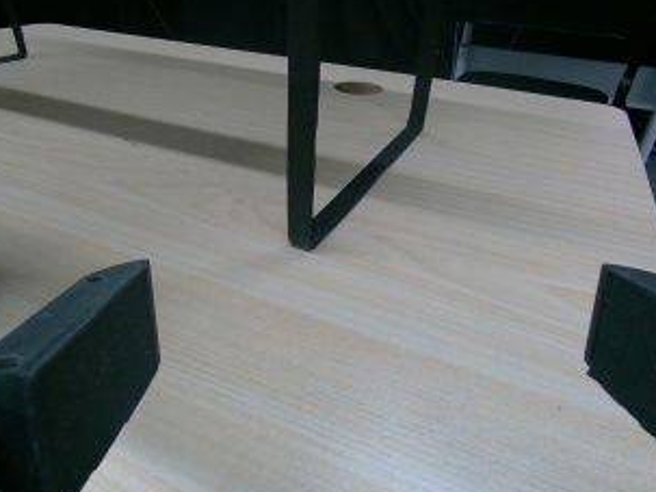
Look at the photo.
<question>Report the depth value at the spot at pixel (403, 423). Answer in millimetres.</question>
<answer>115 mm</answer>
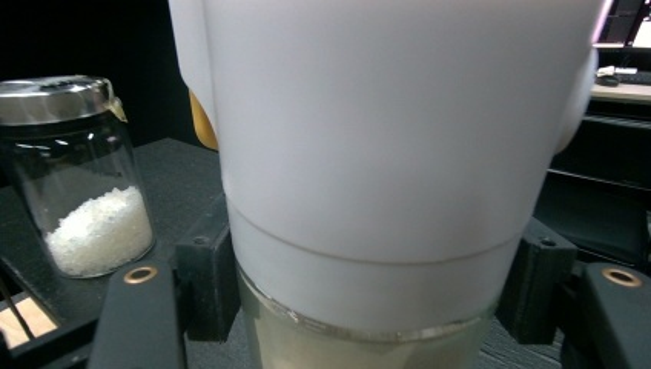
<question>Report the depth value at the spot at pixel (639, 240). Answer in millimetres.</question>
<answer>723 mm</answer>
